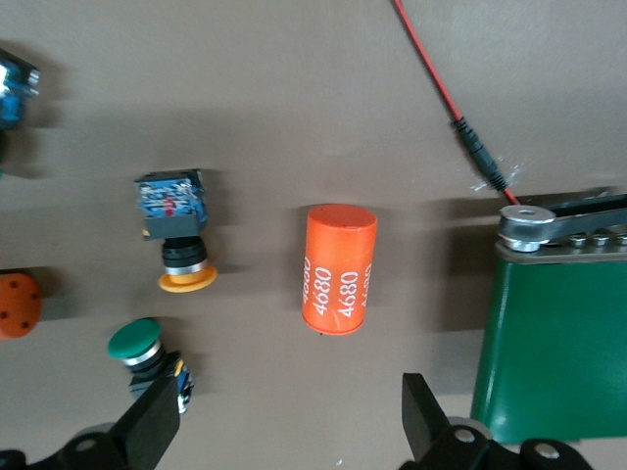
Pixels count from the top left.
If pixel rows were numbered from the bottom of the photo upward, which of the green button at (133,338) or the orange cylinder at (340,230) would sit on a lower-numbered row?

the green button

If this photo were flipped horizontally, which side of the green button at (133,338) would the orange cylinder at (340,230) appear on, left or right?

left

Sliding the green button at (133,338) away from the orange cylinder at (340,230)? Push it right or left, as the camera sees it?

left

